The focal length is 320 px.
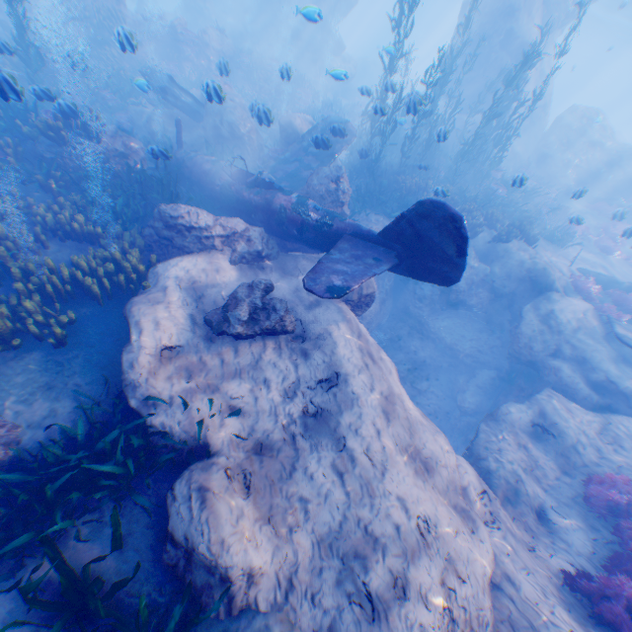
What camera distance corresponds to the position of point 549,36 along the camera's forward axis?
2212cm

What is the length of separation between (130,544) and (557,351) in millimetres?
13327

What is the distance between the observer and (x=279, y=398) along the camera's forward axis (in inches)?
233

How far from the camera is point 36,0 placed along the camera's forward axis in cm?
1875

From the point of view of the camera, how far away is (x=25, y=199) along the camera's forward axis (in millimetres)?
8625

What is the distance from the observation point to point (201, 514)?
3891mm

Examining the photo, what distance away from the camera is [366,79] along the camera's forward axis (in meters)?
38.4

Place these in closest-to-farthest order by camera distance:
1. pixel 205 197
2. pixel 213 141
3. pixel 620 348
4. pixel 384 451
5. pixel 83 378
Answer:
pixel 384 451
pixel 83 378
pixel 205 197
pixel 620 348
pixel 213 141

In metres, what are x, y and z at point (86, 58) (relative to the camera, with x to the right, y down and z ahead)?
(-8.34, -9.34, 11.48)

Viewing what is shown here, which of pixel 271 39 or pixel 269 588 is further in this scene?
pixel 271 39

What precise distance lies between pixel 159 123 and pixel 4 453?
46.6 ft

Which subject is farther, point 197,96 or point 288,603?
point 197,96

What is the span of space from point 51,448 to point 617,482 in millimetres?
11086

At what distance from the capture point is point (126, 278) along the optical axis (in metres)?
7.14

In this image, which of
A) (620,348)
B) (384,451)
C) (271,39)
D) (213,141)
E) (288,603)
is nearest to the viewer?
(288,603)

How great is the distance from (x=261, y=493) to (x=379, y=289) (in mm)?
10544

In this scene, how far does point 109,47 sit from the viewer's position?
1766cm

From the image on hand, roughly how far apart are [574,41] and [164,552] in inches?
3339

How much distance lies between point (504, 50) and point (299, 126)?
1519cm

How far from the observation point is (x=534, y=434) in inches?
343

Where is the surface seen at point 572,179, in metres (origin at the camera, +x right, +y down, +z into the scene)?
(17.66, -9.43, 21.78)

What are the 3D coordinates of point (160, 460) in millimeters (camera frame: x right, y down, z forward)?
(-2313, 2151, 4699)

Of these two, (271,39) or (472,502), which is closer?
(472,502)
